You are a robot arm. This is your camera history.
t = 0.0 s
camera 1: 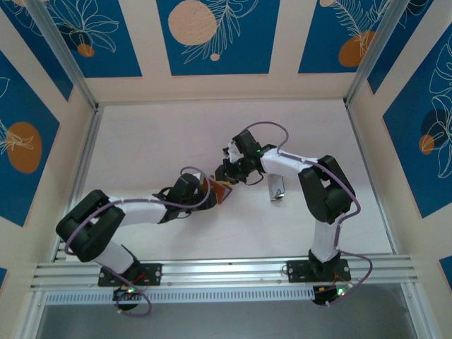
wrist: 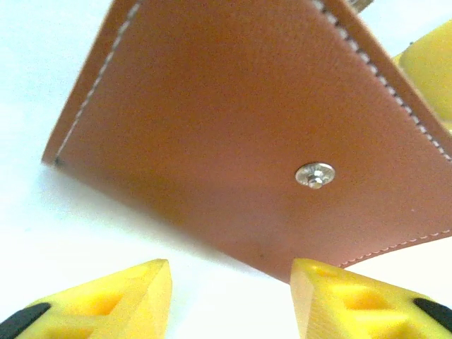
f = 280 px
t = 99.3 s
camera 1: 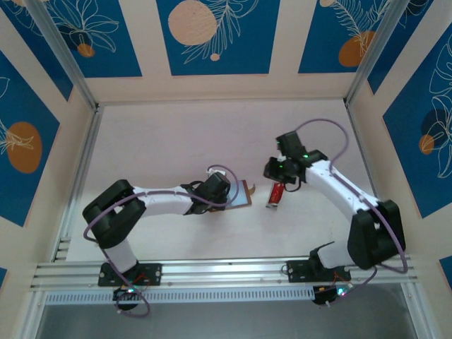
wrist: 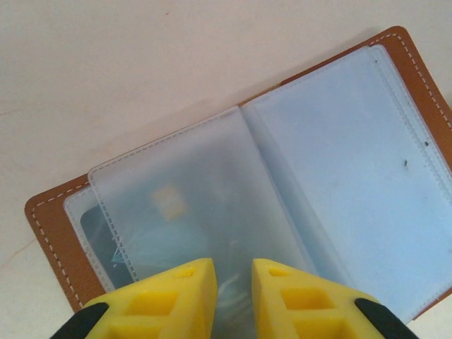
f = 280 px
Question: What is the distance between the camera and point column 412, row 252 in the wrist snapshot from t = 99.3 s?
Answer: About 11 cm from the camera.

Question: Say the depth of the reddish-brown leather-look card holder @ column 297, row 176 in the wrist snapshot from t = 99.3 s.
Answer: 11 cm.

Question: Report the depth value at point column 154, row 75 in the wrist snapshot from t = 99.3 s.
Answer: It's about 11 cm away.

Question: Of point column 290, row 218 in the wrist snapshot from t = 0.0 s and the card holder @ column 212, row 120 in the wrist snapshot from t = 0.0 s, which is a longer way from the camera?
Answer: That would be point column 290, row 218 in the wrist snapshot from t = 0.0 s.

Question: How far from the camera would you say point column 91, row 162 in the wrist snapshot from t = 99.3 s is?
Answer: Depth: 10 cm.

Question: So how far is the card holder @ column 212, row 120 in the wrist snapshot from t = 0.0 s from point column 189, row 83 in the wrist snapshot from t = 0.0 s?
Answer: I get 1 cm.

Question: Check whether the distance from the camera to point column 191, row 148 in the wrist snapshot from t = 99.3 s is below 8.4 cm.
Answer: No.

